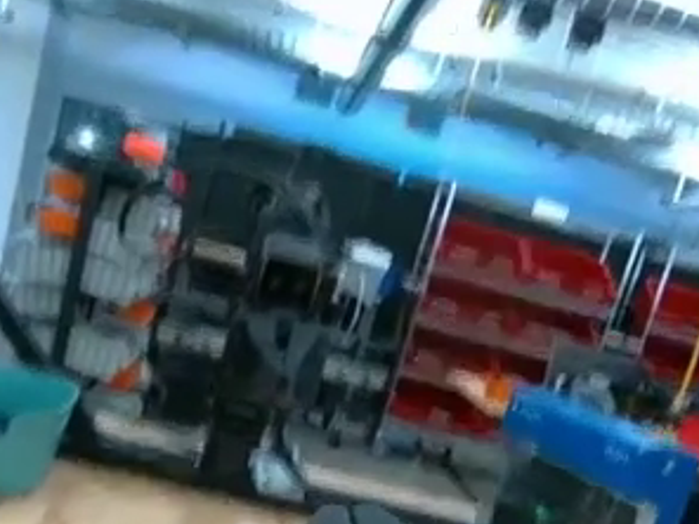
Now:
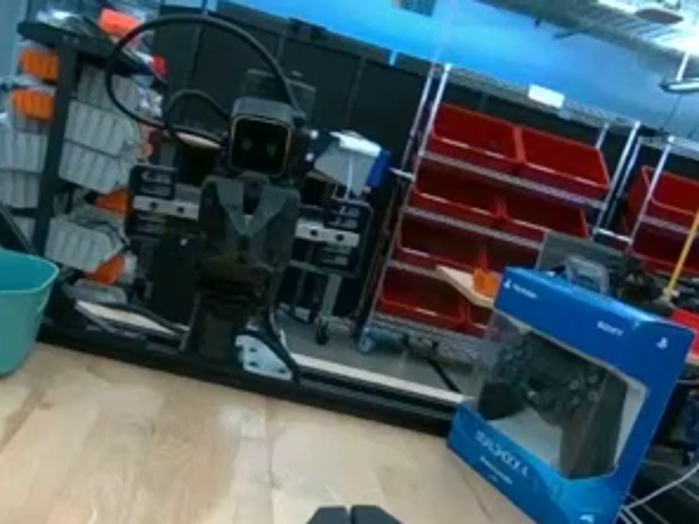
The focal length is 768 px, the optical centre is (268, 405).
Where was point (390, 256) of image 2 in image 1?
[402, 365]
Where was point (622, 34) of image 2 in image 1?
[620, 155]
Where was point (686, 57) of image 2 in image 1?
[682, 178]
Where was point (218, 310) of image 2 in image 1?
[231, 427]
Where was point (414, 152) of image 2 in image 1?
[423, 266]
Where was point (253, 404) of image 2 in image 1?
[266, 522]
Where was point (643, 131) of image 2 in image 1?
[646, 243]
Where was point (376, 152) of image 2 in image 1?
[387, 265]
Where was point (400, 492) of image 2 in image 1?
out of view
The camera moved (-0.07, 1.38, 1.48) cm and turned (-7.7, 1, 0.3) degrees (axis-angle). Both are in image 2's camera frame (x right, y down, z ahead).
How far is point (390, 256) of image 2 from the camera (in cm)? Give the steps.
Same point in image 1: (402, 365)
Lens distortion: small
Corrected for the turn = (402, 365) rotated by (7.7, -1, -0.3) degrees = (390, 260)
Disparity in y = 260 − 256 = 4 px, too small to triangulate
Depth ≈ 402.5 cm
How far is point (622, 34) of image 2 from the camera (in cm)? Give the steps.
Same point in image 1: (620, 155)
Lens distortion: small
Corrected for the turn = (620, 155) rotated by (7.7, -1, -0.3) degrees = (621, 36)
Disparity in y = 36 − 34 = 2 px, too small to triangulate
Depth ≈ 439.8 cm
